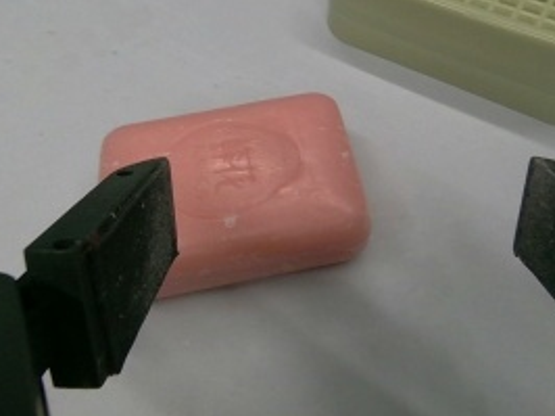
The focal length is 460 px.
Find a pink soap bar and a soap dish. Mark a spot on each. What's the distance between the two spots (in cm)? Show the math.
Pink soap bar: pixel (270, 205), depth ≈ 12.5 cm
Soap dish: pixel (512, 5), depth ≈ 19.0 cm
Offset across the image ≈ 12.4 cm
Depth offset = 19.0 − 12.5 = 6.5 cm
Distance = √(offset across the image² + depth offset²) = √(12.4² + 6.5²) = 14.0 cm
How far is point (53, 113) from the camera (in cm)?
18.5
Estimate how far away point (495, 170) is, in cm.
16.1
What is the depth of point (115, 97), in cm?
18.8
